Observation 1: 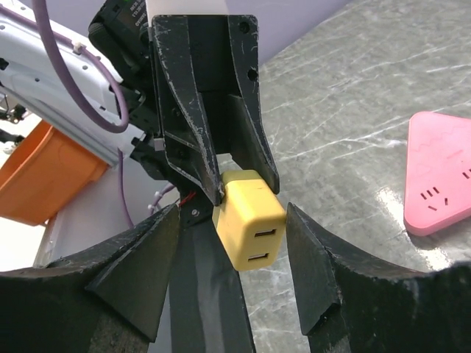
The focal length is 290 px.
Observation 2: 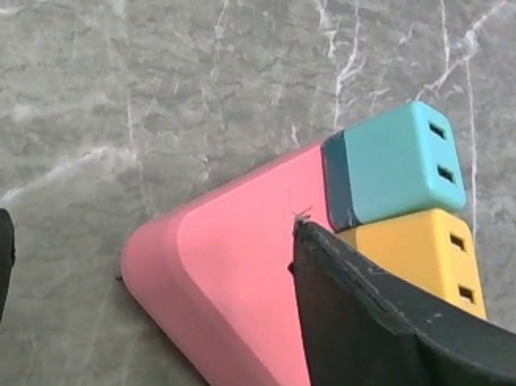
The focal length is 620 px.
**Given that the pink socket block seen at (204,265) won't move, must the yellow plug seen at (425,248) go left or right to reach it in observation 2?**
Left

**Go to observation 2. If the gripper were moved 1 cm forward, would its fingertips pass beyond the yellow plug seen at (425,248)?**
No

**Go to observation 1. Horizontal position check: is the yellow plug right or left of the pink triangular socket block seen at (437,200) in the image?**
Left

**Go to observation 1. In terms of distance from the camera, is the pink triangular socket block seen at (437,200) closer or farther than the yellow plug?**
Farther

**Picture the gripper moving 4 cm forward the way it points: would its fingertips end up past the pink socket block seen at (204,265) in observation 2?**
Yes

